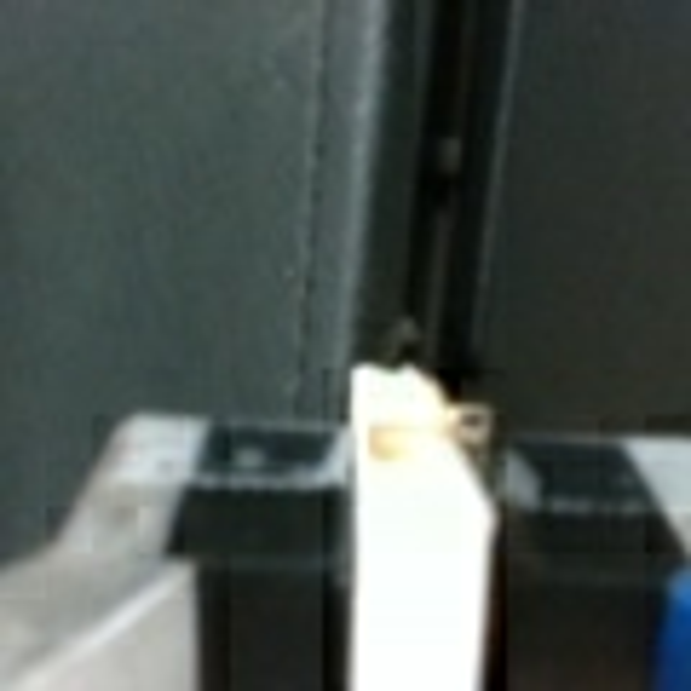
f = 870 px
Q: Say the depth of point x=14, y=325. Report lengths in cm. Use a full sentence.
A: Along the camera's viewing axis, point x=14, y=325 is 22.1 cm out.
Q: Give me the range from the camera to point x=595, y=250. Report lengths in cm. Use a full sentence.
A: Point x=595, y=250 appears at a camera distance of 12.8 cm.
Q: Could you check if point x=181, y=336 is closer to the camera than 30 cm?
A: yes
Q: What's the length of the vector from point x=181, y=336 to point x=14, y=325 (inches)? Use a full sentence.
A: The distance from point x=181, y=336 to point x=14, y=325 is 1.7 in.
